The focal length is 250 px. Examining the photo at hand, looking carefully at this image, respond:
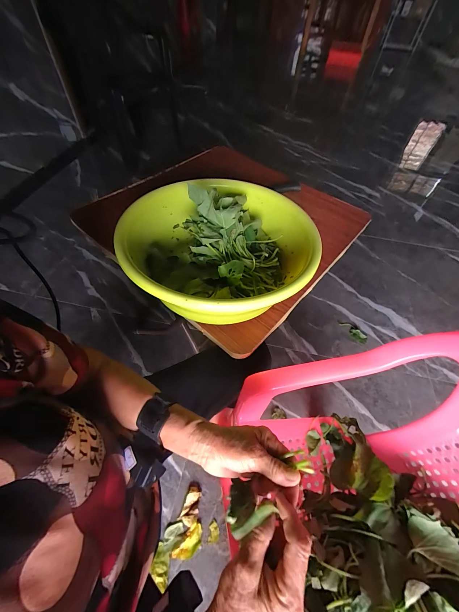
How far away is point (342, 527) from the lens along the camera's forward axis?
0.404 metres

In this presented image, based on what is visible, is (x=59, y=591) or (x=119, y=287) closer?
(x=59, y=591)

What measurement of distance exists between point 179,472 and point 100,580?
0.533 meters

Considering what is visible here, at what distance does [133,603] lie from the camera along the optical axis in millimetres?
302

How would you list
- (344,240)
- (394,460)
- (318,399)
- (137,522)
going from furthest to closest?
1. (318,399)
2. (344,240)
3. (394,460)
4. (137,522)

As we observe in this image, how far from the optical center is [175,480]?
0.706 meters

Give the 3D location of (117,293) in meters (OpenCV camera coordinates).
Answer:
(-0.497, -0.056, 1.117)

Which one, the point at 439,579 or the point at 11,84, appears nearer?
the point at 439,579

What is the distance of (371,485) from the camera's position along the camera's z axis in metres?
0.416

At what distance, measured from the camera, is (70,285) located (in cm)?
112.5

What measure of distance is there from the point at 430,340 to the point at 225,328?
31.0cm

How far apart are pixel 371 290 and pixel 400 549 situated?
100.8cm

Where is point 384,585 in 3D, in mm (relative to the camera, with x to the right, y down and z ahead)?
(212, 381, 343)

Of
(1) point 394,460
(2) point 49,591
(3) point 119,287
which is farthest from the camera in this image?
(3) point 119,287

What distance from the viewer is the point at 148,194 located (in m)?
0.497

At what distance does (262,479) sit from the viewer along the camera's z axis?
0.998 ft

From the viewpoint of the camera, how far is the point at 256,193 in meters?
0.550

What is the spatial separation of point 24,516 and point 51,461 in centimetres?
3.4

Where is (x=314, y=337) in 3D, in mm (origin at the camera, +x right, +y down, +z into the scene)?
(347, 127, 1021)

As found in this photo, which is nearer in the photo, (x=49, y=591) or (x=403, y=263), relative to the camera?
(x=49, y=591)

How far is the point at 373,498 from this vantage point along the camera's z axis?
1.316 feet

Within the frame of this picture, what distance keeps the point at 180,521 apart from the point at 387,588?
0.503 meters

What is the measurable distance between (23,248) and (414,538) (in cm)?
168.2
